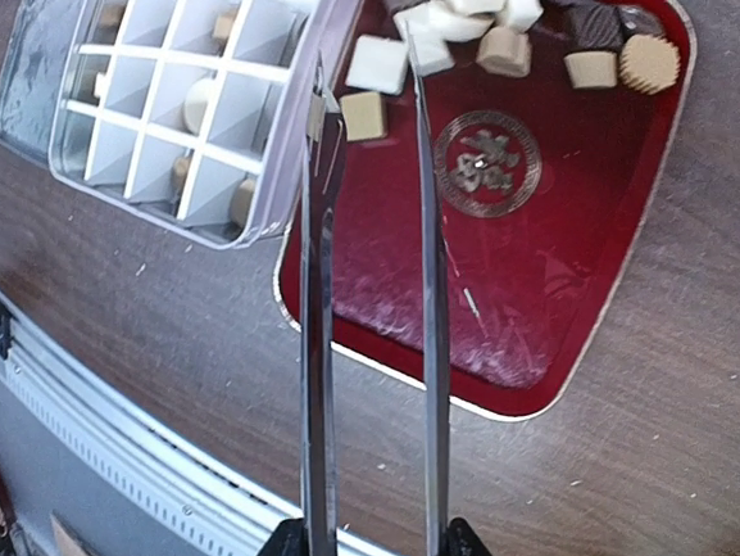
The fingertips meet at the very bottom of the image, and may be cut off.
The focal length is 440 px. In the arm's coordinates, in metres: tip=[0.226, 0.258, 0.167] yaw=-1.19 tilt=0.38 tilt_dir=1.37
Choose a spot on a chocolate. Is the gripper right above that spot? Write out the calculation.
Chocolate: pixel (595, 31)
Where the gripper would land: (373, 537)
Offset right in the image: about 0.072 m
Offset up in the image: about 0.163 m
Image right, in the arm's axes = (cos(yaw), sin(yaw)) = (cos(-1.19), sin(-1.19)) = (0.372, -0.928)
Image up, in the arm's axes = (-sin(yaw), cos(yaw)) = (0.928, 0.372)
Move = offset right * image right + offset up * image up = 0.072 * (0.372, -0.928) + 0.163 * (0.928, 0.372) = (0.178, -0.006) m
New position = tip + move = (0.226, 0.258) + (0.178, -0.006) = (0.404, 0.252) m
Distance to move = sqrt(0.178^2 + (-0.006)^2) = 0.178 m
Lined up (within 0.02 m)? 0.178 >= 0.02, so no
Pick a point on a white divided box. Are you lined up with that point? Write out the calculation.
White divided box: pixel (122, 134)
Where the gripper would land: (373, 537)
Offset right in the image: about -0.202 m
Offset up in the image: about 0.134 m
Image right, in the arm's axes = (cos(yaw), sin(yaw)) = (cos(-1.19), sin(-1.19)) = (0.372, -0.928)
Image up, in the arm's axes = (-sin(yaw), cos(yaw)) = (0.928, 0.372)
Move = offset right * image right + offset up * image up = -0.202 * (0.372, -0.928) + 0.134 * (0.928, 0.372) = (0.049, 0.237) m
New position = tip + move = (0.226, 0.258) + (0.049, 0.237) = (0.275, 0.495) m
Distance to move = sqrt(0.049^2 + 0.237^2) = 0.242 m
Lined up (within 0.02 m)? 0.242 >= 0.02, so no
